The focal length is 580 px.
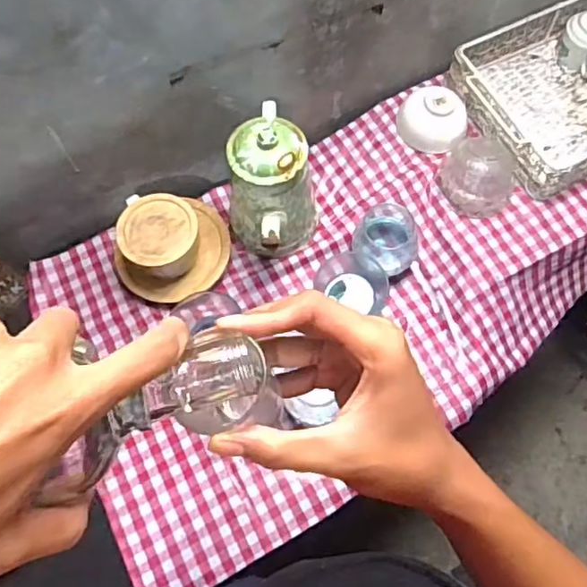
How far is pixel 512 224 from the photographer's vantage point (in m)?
0.823

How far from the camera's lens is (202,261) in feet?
2.697

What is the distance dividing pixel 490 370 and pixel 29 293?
2.125ft

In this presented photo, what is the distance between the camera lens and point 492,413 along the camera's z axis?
1.424 metres

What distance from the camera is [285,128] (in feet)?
2.266

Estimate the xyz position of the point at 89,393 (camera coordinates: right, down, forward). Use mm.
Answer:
(-72, 34, 219)

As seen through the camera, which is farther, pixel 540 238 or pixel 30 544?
pixel 540 238

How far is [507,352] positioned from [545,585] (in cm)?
53.3

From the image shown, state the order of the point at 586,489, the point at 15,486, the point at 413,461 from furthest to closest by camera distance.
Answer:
1. the point at 586,489
2. the point at 413,461
3. the point at 15,486

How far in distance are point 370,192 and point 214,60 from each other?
312 mm

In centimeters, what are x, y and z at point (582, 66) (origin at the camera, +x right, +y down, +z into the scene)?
(48.4, -37.9, 89.5)

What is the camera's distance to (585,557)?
4.601 feet

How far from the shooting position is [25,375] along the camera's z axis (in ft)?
0.678

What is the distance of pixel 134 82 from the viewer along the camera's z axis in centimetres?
66.4

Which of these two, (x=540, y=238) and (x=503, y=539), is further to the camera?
(x=540, y=238)

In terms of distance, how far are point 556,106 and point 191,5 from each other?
0.612 meters

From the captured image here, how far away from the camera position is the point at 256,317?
281 mm

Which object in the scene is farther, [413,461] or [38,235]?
[38,235]

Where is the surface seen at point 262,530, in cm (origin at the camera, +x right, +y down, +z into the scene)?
(-3.3, 28.0, 73.6)

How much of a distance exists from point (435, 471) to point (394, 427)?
3.5cm

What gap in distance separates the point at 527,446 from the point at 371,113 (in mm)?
972

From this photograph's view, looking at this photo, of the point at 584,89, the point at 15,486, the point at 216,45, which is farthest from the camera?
the point at 584,89

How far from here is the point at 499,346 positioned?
0.808m
